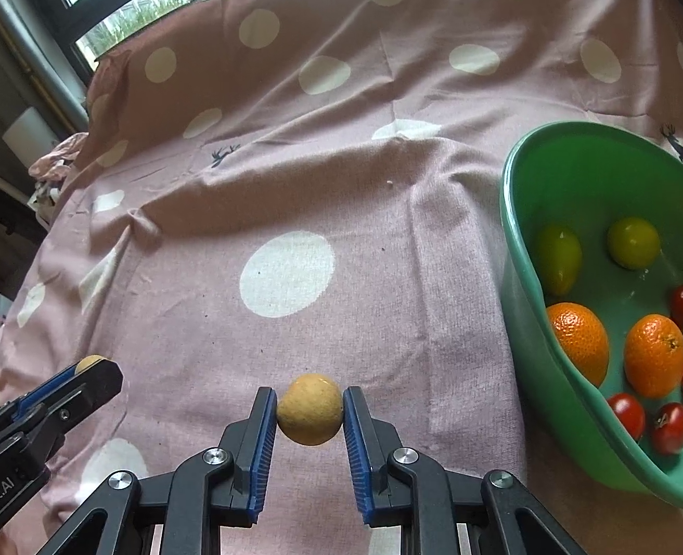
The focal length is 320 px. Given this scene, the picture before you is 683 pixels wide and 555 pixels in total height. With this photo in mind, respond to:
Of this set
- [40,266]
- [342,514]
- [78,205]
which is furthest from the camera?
[78,205]

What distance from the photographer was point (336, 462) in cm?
13.5

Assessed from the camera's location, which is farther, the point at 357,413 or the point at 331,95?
the point at 331,95

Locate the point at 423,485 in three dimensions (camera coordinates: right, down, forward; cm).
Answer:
(2.1, 4.9, 6.4)

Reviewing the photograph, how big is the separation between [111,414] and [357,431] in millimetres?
197

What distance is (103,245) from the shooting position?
10.66 inches

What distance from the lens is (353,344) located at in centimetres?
17.1

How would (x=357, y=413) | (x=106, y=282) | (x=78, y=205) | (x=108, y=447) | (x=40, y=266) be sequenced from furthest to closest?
(x=78, y=205), (x=40, y=266), (x=106, y=282), (x=108, y=447), (x=357, y=413)

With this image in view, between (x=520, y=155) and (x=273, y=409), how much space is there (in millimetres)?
153

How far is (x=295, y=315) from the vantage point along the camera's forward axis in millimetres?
193

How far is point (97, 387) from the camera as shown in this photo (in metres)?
0.11

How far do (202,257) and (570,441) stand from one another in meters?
0.27

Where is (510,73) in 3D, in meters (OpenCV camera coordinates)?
(0.222, -0.269, 0.311)

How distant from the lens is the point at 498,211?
179 millimetres

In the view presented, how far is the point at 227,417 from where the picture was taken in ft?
0.53

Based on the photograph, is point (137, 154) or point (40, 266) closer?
point (40, 266)

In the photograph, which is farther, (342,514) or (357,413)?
(342,514)

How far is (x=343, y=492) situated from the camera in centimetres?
12.5

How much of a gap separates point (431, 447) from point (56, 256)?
485mm

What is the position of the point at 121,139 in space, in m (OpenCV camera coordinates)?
(-0.400, -0.276, 0.459)

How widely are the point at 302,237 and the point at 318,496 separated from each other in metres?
0.17

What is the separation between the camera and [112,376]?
12.0 cm

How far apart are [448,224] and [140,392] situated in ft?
0.75
